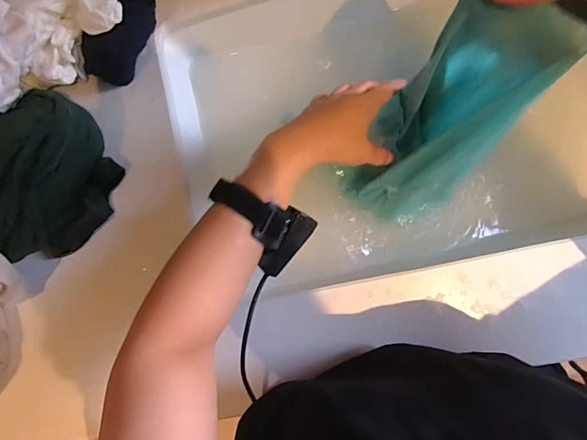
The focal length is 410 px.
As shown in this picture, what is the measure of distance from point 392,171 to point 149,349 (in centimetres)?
30.9

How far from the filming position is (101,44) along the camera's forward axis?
0.439m

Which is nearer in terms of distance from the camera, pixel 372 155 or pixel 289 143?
pixel 289 143

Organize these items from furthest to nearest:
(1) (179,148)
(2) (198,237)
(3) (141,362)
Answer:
(1) (179,148)
(2) (198,237)
(3) (141,362)

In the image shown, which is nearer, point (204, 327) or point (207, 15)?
point (204, 327)

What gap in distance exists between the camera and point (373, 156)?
0.413 metres

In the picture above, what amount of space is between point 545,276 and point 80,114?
20.38 inches

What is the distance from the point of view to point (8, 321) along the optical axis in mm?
467

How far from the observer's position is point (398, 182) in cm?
45.9

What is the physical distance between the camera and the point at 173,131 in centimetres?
46.9

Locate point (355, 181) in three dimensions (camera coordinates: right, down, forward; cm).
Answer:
(7.9, -5.0, 53.3)

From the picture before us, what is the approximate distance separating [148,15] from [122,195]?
0.702 ft

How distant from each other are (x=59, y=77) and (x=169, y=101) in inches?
4.65

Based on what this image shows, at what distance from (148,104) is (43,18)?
0.129 meters

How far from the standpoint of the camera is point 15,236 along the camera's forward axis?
414mm

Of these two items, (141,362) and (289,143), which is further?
(289,143)

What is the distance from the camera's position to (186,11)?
1.586 ft

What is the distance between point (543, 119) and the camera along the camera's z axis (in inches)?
20.98

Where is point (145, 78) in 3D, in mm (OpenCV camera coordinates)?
(-178, -169, 475)

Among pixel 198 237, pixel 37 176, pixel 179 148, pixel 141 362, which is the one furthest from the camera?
pixel 179 148

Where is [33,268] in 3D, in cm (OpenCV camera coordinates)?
(-30.1, 5.6, 45.2)

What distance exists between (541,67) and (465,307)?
243 millimetres

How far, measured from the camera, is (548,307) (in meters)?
0.415
